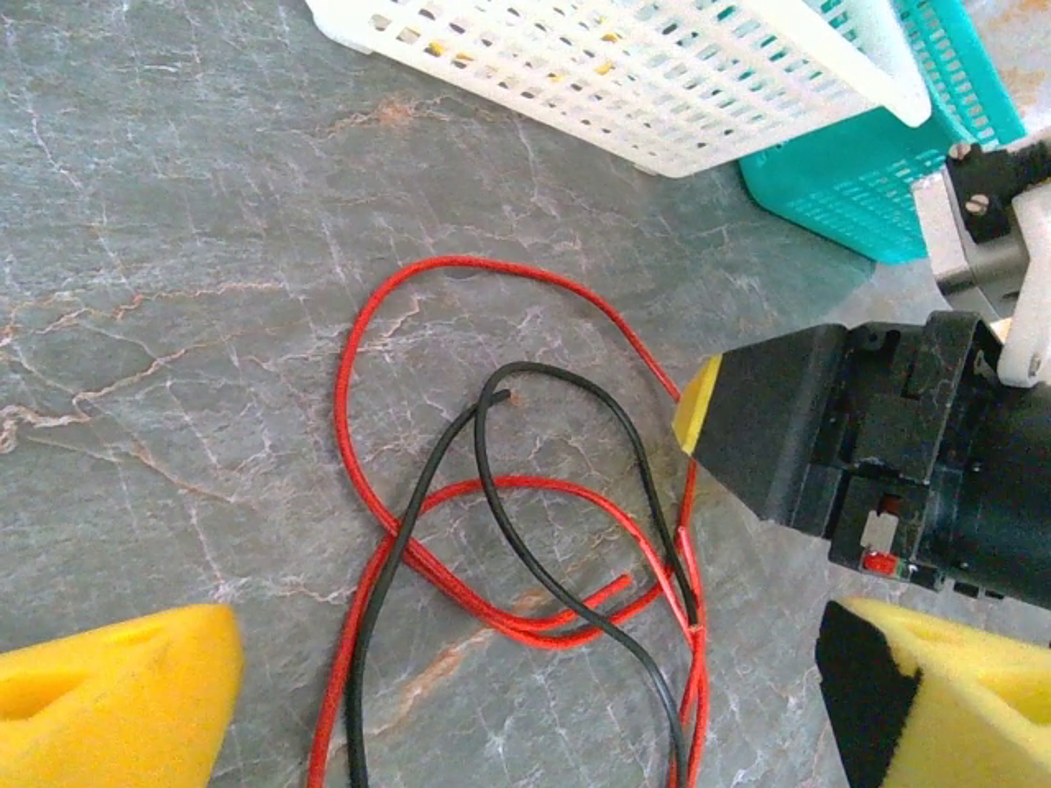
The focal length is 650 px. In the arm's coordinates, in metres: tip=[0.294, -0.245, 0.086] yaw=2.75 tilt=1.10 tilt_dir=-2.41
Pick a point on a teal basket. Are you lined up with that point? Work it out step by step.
Teal basket: at (838, 179)
Going straight down, the gripper lands at: (320, 669)
Gap right in the image ~ 0.225 m
Gap up in the image ~ 0.247 m
Image right, in the arm's axes = (cos(yaw), sin(yaw)) = (cos(2.75), sin(2.75)) = (-0.924, 0.382)
Image up, in the arm's axes = (-sin(yaw), cos(yaw)) = (-0.382, -0.924)
Move = gap right * image right + gap up * image up = 0.225 * (-0.924, 0.382) + 0.247 * (-0.382, -0.924) = (-0.302, -0.142) m
New position = tip + move = (0.294, -0.245) + (-0.302, -0.142) = (-0.008, -0.387) m
Distance to move = sqrt((-0.302)**2 + (-0.142)**2) = 0.334 m
Lined up (within 0.02 m)? 0.334 >= 0.02, so no
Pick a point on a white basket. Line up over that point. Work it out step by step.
White basket: at (680, 86)
Going straight down, the gripper lands at: (320, 669)
Gap right in the image ~ 0.080 m
Gap up in the image ~ 0.196 m
Image right, in the arm's axes = (cos(yaw), sin(yaw)) = (cos(2.75), sin(2.75)) = (-0.924, 0.382)
Image up, in the arm's axes = (-sin(yaw), cos(yaw)) = (-0.382, -0.924)
Move = gap right * image right + gap up * image up = 0.080 * (-0.924, 0.382) + 0.196 * (-0.382, -0.924) = (-0.149, -0.151) m
New position = tip + move = (0.294, -0.245) + (-0.149, -0.151) = (0.145, -0.396) m
Distance to move = sqrt((-0.149)**2 + (-0.151)**2) = 0.212 m
Lined up before the move (within 0.02 m)? 0.212 >= 0.02, so no
